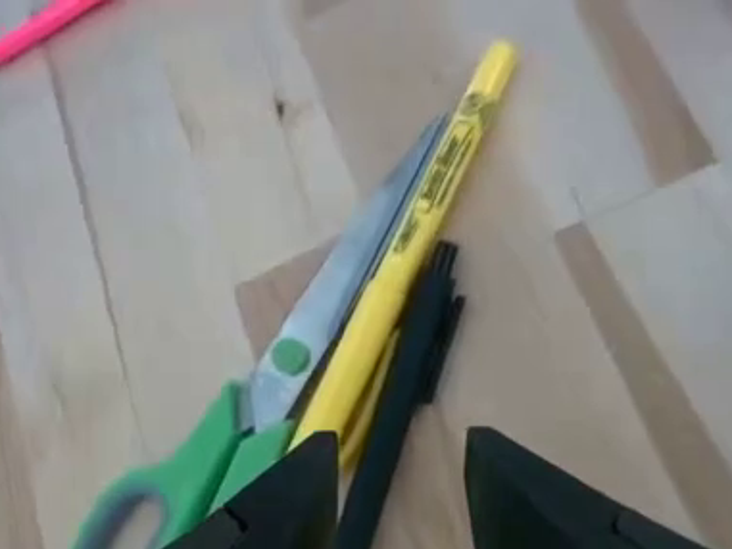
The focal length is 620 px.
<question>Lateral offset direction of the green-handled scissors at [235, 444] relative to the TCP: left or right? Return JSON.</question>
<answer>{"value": "left"}</answer>
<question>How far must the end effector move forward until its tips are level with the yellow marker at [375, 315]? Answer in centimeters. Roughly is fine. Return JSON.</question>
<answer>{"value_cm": 6}</answer>
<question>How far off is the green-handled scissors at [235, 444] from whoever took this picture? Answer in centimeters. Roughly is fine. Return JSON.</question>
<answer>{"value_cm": 18}</answer>
